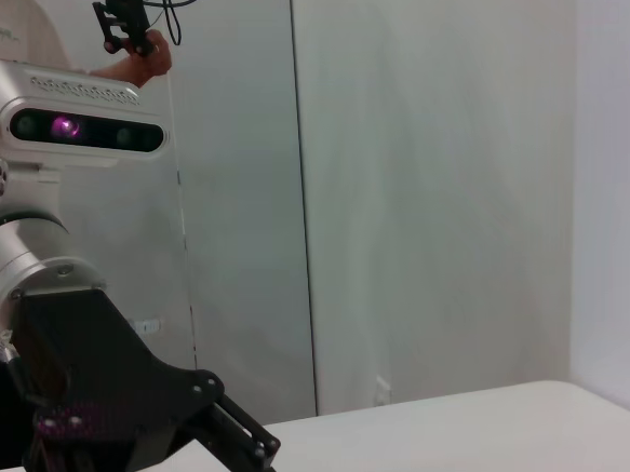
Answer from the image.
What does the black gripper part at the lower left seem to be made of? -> It seems to be made of black plastic.
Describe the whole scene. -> Part of a silver robot arm with a camera bar and a black gripper fills the left side, in front of pale panels and beside a plain white surface. At the top left, a person's hand holds a black device with cables.
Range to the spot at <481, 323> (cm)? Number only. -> 102.8
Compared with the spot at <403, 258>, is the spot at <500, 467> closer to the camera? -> yes
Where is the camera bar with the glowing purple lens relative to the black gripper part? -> The camera bar is above the black gripper part, on the left side of the view.
